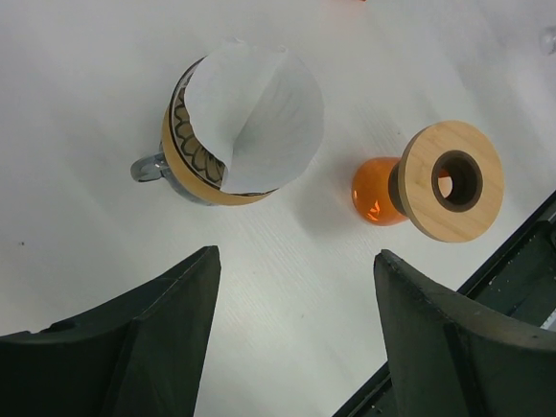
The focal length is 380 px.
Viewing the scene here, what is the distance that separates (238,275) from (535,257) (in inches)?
18.05

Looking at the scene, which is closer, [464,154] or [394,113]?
[464,154]

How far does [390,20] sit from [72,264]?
495mm

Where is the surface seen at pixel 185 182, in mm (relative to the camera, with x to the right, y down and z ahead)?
(-78, -22, 320)

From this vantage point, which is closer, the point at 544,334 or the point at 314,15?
the point at 544,334

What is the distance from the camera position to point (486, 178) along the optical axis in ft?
1.200

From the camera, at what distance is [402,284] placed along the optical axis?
0.108m

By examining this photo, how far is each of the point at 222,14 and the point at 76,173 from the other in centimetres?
24.4

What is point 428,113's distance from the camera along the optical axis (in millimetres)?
516

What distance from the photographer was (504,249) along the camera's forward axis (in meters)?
0.548

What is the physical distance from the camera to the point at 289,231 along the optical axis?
17.87 inches

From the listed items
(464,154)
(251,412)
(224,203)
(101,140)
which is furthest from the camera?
(251,412)

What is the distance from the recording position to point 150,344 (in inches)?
3.27

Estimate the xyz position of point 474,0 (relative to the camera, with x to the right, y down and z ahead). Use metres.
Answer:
(0.293, -0.311, 0.546)

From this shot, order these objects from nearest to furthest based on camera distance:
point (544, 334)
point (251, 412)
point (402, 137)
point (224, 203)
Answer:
point (544, 334) < point (224, 203) < point (251, 412) < point (402, 137)

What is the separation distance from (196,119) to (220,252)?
0.206 meters

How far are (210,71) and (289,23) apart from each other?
250mm

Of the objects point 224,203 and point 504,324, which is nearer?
point 504,324

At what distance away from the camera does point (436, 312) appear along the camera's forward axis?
0.274ft

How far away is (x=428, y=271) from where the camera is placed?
507 mm

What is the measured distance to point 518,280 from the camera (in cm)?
54.6

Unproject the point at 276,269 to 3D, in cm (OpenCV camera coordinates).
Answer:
(-0.2, 7.3, 44.8)

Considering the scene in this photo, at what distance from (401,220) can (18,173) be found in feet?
1.369
